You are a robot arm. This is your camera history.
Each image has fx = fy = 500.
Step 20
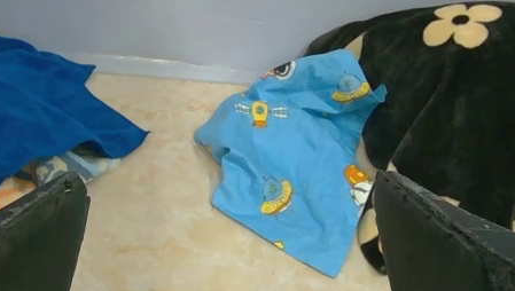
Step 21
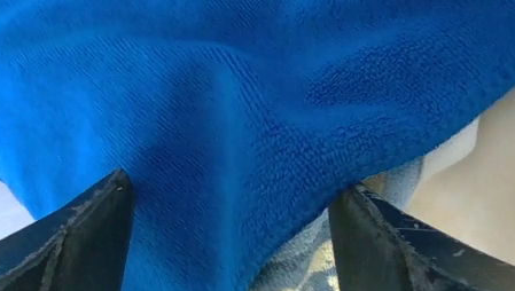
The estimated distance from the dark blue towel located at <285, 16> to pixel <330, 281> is 3.2 in.
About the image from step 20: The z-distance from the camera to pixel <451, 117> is 22.8 in.
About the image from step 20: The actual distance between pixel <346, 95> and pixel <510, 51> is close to 7.9 in.
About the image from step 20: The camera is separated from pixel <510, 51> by 23.2 in.
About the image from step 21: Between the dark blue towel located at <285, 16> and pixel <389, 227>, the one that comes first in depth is pixel <389, 227>.
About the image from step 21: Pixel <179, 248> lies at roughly 5.7 in from the camera.
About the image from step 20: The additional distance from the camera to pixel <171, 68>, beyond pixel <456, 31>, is 4.7 in.
